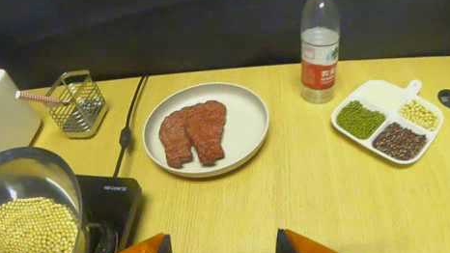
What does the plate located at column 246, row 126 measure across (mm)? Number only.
209
